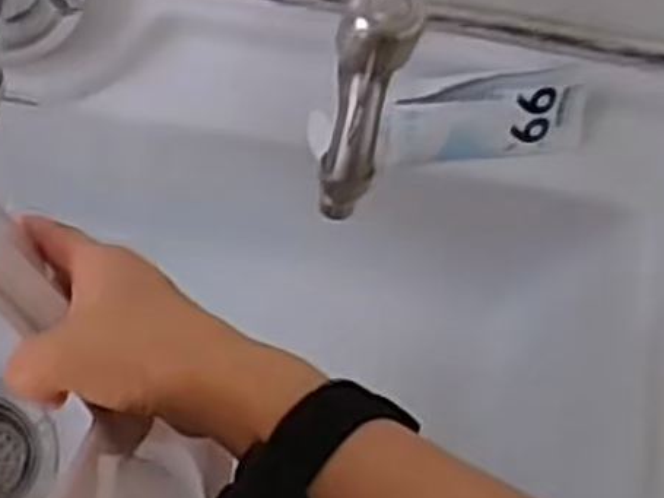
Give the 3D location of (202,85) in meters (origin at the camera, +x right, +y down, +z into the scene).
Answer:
(-0.080, -0.098, 0.642)

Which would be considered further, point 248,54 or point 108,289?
point 248,54

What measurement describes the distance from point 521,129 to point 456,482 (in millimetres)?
343

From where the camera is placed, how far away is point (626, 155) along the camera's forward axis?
662 mm

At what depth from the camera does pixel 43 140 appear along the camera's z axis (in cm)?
63.4

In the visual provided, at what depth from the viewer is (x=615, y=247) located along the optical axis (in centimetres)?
66.6

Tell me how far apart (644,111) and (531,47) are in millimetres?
75

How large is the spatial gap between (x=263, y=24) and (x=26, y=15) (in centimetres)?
13.6

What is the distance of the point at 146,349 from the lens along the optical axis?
389 millimetres

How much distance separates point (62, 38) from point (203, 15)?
82 mm

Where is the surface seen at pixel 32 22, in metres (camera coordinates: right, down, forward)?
(-0.164, -0.125, 0.573)

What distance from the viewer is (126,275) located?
16.58 inches

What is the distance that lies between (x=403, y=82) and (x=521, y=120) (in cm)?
6.8

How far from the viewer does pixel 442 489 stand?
327mm

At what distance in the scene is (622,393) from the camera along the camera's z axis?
25.12 inches

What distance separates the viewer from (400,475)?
336mm

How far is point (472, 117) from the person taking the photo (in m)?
0.625

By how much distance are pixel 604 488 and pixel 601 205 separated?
6.41 inches

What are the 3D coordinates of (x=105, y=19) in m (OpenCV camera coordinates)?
(-0.128, -0.129, 0.597)

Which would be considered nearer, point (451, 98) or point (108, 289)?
point (108, 289)

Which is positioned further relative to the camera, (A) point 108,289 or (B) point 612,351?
(B) point 612,351
